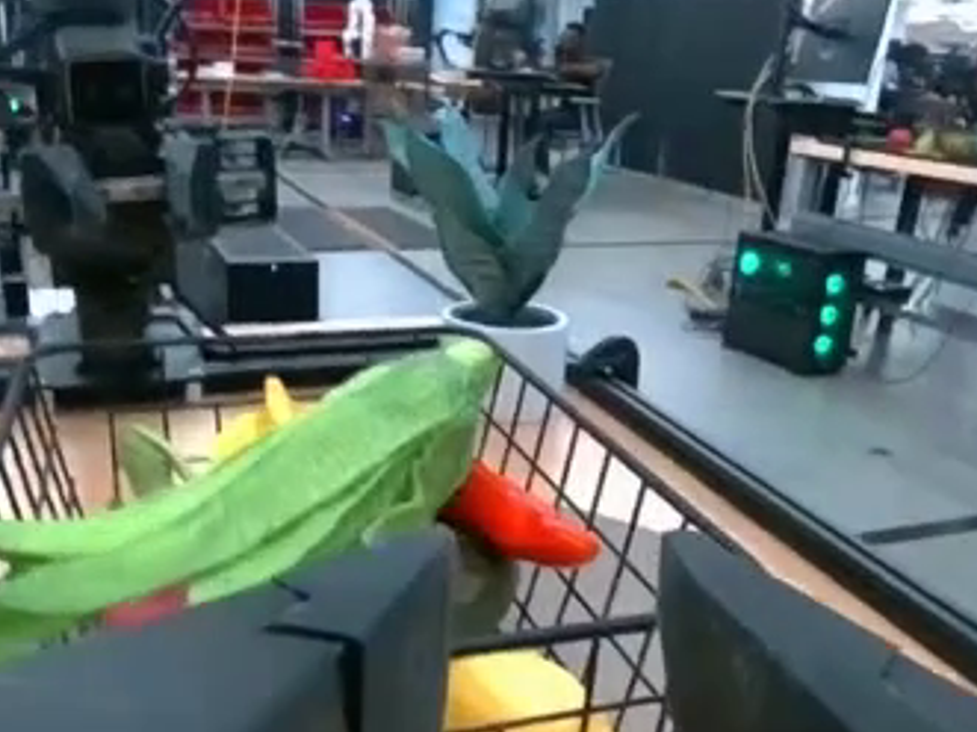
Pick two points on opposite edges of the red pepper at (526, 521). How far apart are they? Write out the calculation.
Real span ≈ 3.1 cm
Edges: (503, 559), (542, 496)
Span in the image = √((542 − 503)² + (559 − 496)²) = 74 px
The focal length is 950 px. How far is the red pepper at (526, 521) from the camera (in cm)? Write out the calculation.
Depth = focal length × real span / span in the image = 950 × 3.1 / 74 = 39.8 cm
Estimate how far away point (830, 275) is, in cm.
479.2
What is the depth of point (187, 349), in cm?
82.7
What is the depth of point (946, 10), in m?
4.525
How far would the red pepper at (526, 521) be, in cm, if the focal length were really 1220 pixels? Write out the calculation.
Depth = focal length × real span / span in the image = 1220 × 3.1 / 74 = 51.1 cm
